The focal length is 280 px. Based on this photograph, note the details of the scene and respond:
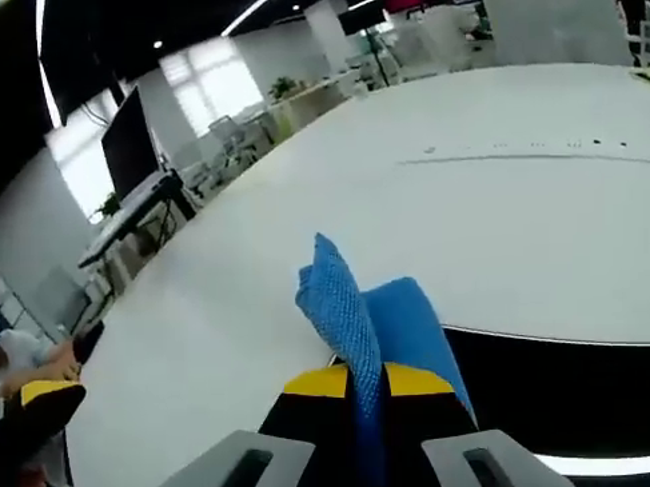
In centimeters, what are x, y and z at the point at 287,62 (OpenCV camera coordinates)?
(-82.1, -355.0, 469.4)

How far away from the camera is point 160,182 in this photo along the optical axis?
53.4 cm

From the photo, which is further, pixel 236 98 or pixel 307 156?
pixel 236 98

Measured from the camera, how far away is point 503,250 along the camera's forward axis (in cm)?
15.2

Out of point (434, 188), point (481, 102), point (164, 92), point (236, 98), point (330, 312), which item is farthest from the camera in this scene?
point (236, 98)

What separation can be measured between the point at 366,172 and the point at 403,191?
8.4cm

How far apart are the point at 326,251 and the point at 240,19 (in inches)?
216.55

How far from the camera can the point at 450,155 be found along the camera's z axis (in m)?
0.276

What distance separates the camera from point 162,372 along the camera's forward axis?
8.32 inches

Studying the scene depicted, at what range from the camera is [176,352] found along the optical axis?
0.225 m

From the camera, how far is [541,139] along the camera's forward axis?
8.67 inches

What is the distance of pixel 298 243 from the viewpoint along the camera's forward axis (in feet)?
0.895

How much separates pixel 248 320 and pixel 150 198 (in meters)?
0.473

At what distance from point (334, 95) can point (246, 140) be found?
1356mm

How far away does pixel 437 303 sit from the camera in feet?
0.491

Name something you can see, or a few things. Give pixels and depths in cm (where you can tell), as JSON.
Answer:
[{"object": "mirror", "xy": [605, 392]}, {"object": "blue cleaning cloth", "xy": [366, 327], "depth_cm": 10.7}]

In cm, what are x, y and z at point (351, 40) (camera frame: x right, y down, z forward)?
(43.1, -408.6, 459.9)

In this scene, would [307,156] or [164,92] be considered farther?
[164,92]
